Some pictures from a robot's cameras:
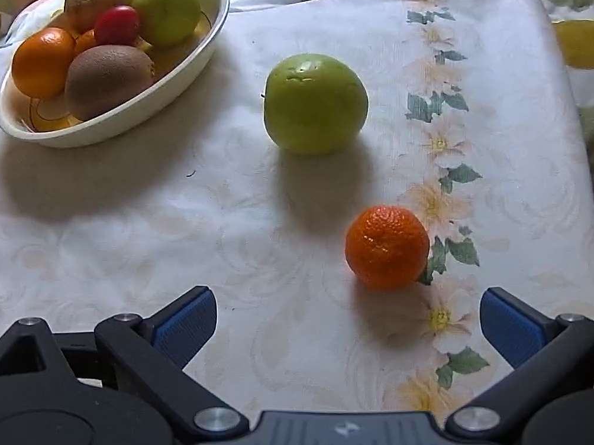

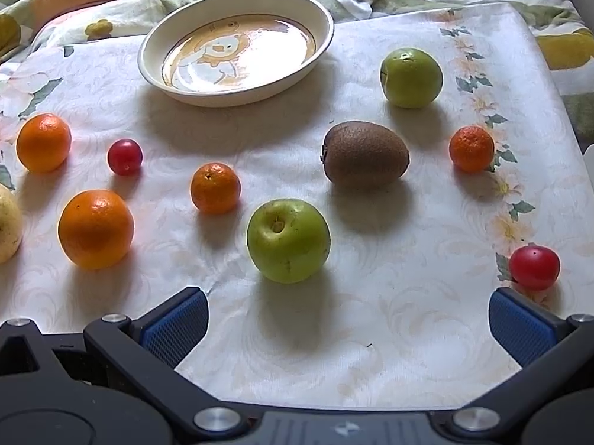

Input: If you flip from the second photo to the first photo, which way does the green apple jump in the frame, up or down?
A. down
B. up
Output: B.
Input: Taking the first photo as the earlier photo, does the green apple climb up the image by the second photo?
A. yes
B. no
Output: B.
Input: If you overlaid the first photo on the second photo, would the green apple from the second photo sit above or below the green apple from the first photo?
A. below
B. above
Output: A.
